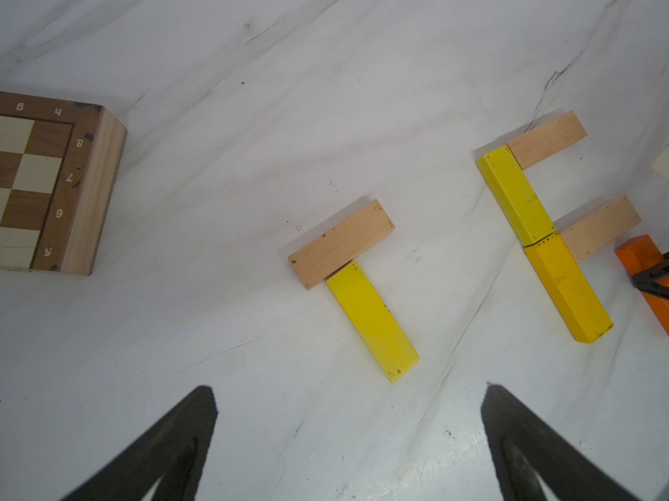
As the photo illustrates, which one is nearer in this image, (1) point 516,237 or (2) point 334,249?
(2) point 334,249

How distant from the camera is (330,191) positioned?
25.4 cm

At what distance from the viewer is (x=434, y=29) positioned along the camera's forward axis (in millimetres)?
296

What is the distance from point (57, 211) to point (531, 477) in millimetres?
292

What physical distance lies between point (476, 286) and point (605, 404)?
14.6cm

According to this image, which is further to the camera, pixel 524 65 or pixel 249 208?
pixel 524 65

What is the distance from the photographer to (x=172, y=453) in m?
0.078

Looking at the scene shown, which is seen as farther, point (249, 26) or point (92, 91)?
point (249, 26)

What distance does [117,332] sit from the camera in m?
0.223

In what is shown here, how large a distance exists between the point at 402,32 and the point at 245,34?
162 millimetres

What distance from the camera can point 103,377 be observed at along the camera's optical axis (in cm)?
21.7

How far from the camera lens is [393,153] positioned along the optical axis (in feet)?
0.869

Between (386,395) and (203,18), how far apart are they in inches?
14.50

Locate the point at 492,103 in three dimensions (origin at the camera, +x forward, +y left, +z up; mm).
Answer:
(284, -167, 145)

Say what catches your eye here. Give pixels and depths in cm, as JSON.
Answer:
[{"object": "yellow block", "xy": [372, 320], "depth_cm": 22.1}, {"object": "chequered board", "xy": [18, 182], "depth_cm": 20.9}]

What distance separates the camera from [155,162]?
0.249 m

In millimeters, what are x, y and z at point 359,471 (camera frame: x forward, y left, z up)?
(214, -20, -155)

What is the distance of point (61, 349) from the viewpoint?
0.717ft
